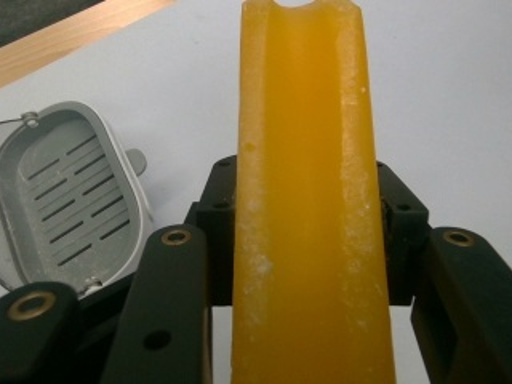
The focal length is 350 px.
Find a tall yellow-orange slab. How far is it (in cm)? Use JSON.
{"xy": [311, 320], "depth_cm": 6.9}
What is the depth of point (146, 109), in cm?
28.3
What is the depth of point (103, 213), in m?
0.213
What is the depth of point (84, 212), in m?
0.216
